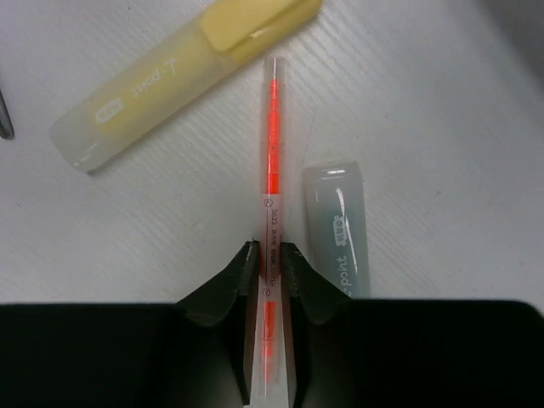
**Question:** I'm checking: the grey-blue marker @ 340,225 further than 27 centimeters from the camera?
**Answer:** no

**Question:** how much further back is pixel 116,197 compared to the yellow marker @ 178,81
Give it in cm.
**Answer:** 2.1 centimeters

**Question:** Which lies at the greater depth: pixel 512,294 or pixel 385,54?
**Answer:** pixel 512,294

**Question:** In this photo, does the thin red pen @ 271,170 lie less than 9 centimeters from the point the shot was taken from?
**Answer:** no

